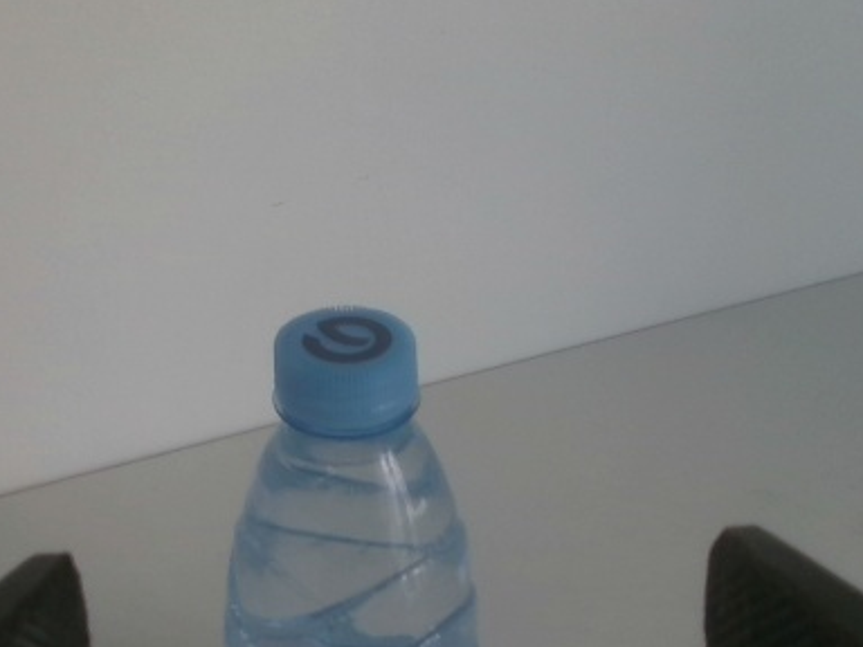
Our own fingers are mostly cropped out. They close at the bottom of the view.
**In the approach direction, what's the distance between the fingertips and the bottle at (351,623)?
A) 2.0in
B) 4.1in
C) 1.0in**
B

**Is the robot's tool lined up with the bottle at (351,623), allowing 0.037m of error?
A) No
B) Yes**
A

